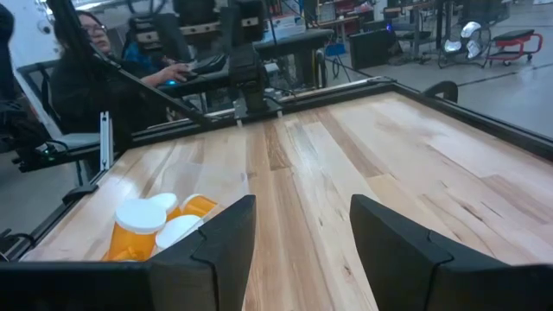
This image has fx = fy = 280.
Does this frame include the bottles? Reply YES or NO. YES
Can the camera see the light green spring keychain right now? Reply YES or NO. NO
